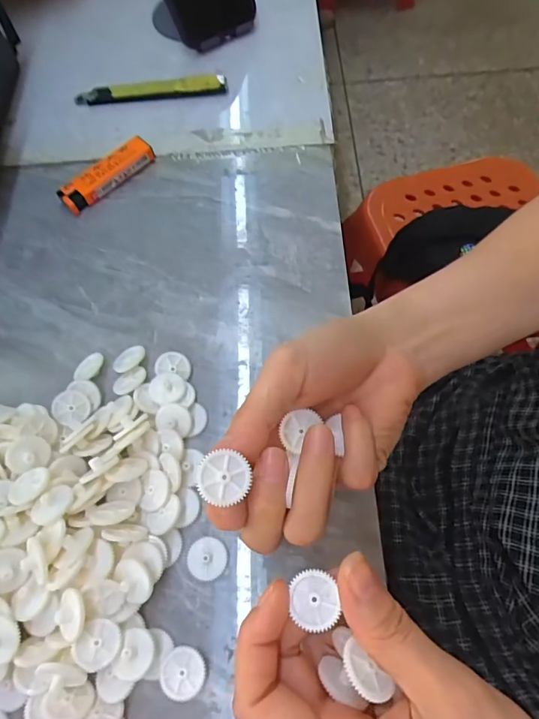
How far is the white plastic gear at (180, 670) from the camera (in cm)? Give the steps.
Endpoints: (182, 645), (182, 702)
Physical span ~ 2.8 cm
Apparent span = 702 - 645 = 57 px
Focal length ~ 460 px
Depth = focal length * physical span / apparent span = 460 * 2.8 / 57 = 22.6 cm
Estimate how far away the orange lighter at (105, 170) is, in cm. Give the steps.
Endpoints: (64, 205), (149, 144)
Physical span ~ 8.3 cm
Apparent span = sqrt((149 - 64)**2 + (205 - 144)**2) = 105 px
Depth = focal length * physical span / apparent span = 460 * 8.3 / 105 = 36.4 cm
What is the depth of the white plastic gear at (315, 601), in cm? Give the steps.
Endpoints: (315, 569), (315, 634)
Physical span ~ 2.6 cm
Apparent span = 634 - 569 = 65 px
Depth = focal length * physical span / apparent span = 460 * 2.6 / 65 = 18.4 cm
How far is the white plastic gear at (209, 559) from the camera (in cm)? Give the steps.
Endpoints: (207, 536), (207, 582)
Physical span ~ 2.5 cm
Apparent span = 582 - 536 = 46 px
Depth = focal length * physical span / apparent span = 460 * 2.5 / 46 = 25.0 cm
